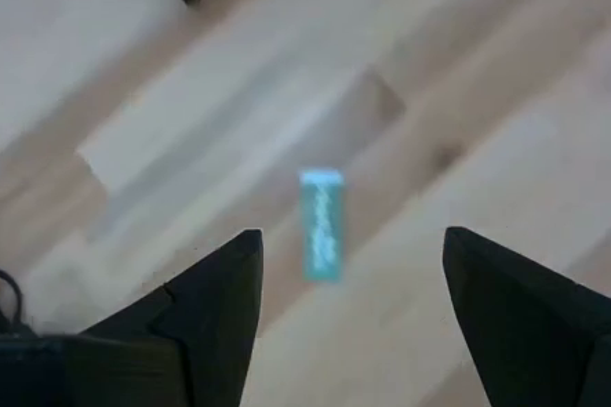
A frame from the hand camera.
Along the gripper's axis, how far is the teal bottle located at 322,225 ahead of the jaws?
0.150m
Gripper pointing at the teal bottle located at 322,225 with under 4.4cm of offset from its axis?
no
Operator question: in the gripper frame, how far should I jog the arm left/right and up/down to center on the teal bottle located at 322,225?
left 0.004m, down 0.069m
